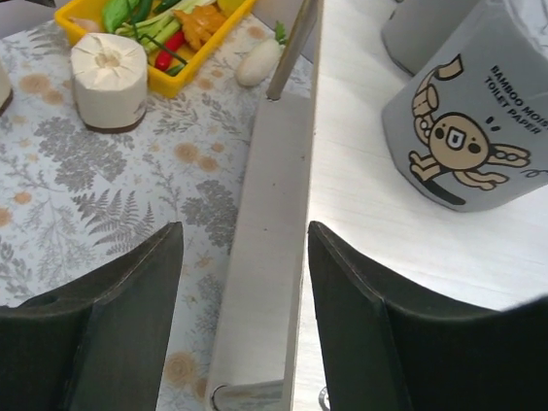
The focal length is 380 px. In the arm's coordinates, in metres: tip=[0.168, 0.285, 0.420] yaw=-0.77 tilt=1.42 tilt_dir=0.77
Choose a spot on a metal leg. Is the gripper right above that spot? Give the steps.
Metal leg: pixel (307, 15)
Going straight down, the gripper lands at: (179, 357)
Offset right in the image ≈ 0.114 m
Offset up in the image ≈ 0.392 m
Image right, in the arm's axes = (cos(yaw), sin(yaw)) = (cos(-0.77), sin(-0.77)) = (0.718, -0.696)
Image up, in the arm's axes = (-sin(yaw), cos(yaw)) = (0.696, 0.718)
Move = offset right * image right + offset up * image up = 0.114 * (0.718, -0.696) + 0.392 * (0.696, 0.718) = (0.355, 0.202) m
Goal = tip + move = (0.168, 0.285) + (0.355, 0.202) = (0.523, 0.487) m
Length of the move = sqrt(0.355^2 + 0.202^2) = 0.408 m
Lined up (within 0.02 m)? 0.408 >= 0.02, so no
